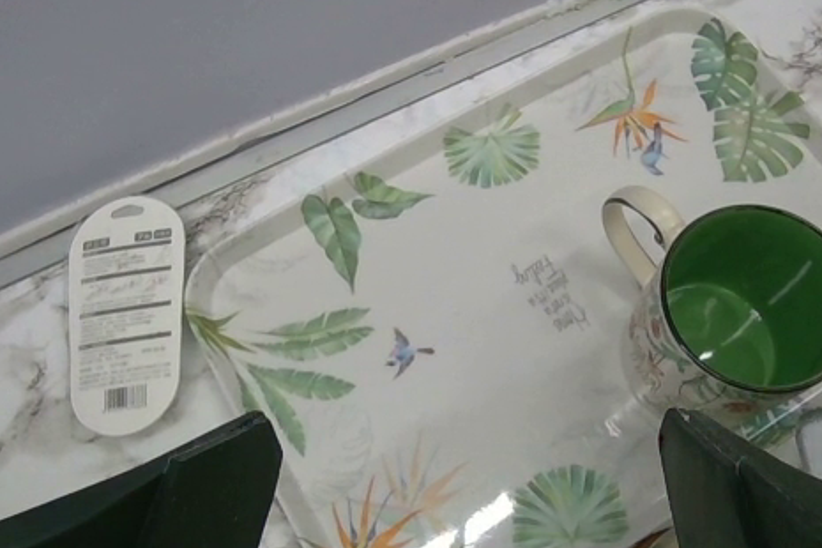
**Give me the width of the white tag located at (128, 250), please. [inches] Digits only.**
3

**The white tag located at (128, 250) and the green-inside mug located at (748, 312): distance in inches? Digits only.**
16

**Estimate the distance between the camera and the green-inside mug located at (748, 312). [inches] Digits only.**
18

